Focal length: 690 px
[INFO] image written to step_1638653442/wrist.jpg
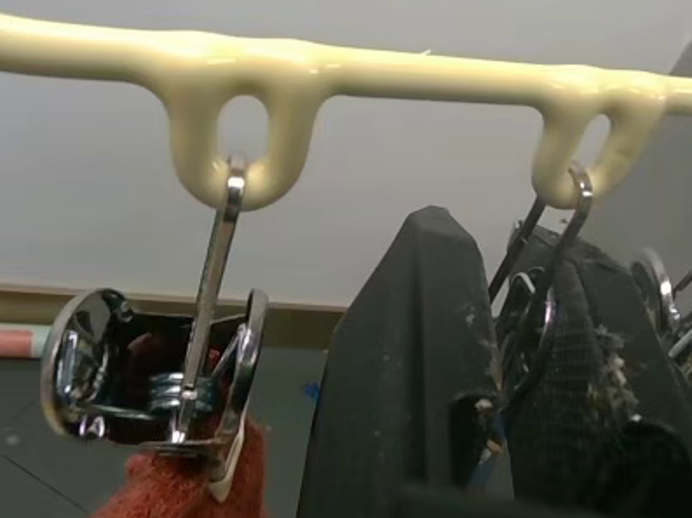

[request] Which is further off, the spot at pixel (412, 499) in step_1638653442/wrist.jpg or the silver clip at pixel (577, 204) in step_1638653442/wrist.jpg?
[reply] silver clip at pixel (577, 204) in step_1638653442/wrist.jpg
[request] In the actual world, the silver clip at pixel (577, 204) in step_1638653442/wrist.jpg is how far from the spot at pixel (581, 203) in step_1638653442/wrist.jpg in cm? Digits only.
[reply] 0.1
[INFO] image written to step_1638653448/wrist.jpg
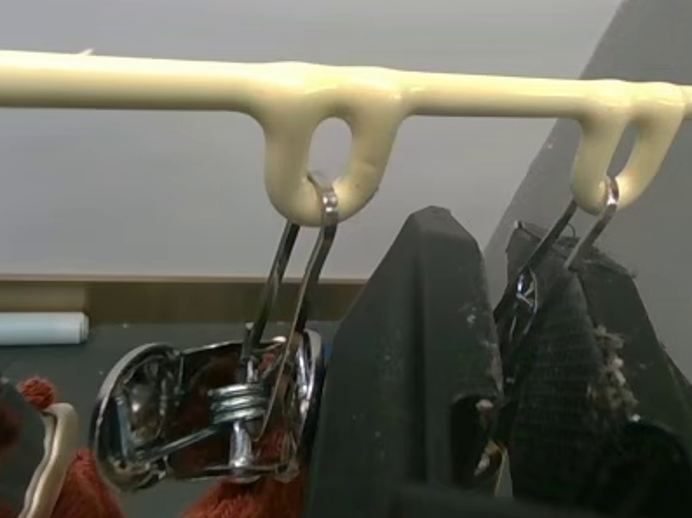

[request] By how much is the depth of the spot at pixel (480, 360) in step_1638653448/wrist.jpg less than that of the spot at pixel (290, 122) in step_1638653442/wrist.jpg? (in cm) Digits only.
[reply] 2.3
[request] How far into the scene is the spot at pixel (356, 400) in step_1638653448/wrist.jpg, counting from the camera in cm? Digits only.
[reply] 6.7
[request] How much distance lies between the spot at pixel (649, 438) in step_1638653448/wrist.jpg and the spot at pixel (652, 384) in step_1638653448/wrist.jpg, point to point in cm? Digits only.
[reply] 0.6
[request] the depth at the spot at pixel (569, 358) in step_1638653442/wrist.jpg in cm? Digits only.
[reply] 7.3
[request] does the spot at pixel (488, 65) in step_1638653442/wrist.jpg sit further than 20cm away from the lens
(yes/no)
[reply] No
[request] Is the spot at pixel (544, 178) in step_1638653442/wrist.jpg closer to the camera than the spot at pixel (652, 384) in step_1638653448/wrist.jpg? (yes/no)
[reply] No
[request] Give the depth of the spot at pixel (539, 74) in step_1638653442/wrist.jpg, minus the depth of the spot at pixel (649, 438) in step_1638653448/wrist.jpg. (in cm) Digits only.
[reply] 2.4
